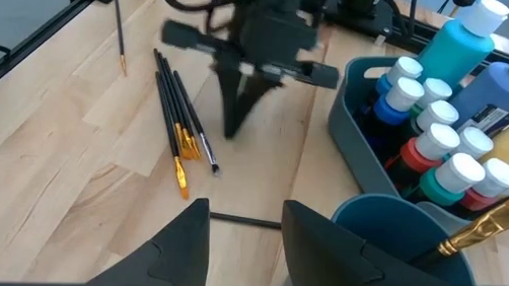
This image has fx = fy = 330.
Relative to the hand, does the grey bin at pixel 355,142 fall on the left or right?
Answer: Right
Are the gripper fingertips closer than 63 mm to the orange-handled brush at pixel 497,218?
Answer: No
